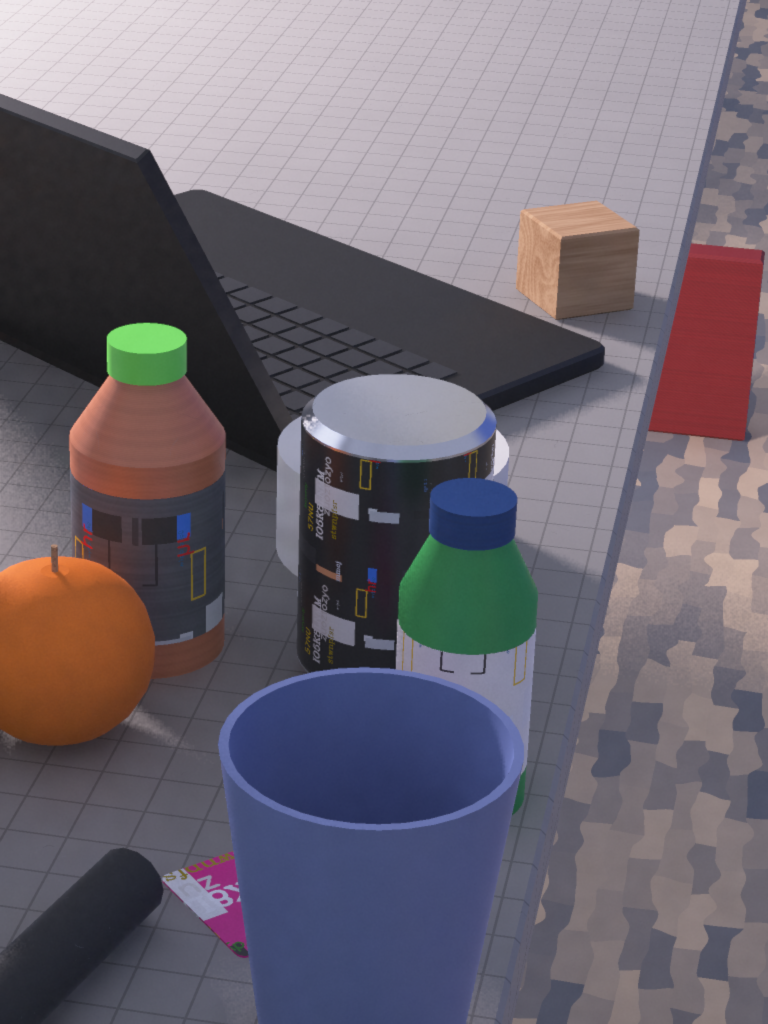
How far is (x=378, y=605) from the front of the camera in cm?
94.1

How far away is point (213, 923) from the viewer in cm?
83.2

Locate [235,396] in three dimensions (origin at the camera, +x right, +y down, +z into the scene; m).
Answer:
(-0.066, -0.051, 1.111)

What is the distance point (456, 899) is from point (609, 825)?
5.648ft

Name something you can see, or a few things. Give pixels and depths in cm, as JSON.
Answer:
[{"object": "cube", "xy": [577, 259], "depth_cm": 131.1}, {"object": "laptop", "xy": [279, 276], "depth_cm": 133.4}]

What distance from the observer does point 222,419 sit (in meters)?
1.145

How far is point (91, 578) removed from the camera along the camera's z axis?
35.84 inches

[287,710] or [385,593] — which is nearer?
[287,710]

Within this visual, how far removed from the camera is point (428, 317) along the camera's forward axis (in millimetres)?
1289

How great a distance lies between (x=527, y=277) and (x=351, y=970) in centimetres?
67.7

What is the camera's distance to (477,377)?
1.221 m

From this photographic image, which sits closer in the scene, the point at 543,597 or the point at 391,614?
the point at 391,614

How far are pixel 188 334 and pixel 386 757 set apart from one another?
0.358 meters

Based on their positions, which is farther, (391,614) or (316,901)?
(391,614)

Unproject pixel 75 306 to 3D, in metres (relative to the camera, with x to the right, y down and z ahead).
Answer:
(-0.144, -0.096, 1.164)

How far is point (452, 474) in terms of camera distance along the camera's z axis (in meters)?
0.922

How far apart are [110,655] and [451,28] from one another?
3.357 ft

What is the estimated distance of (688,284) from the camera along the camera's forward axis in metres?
3.149
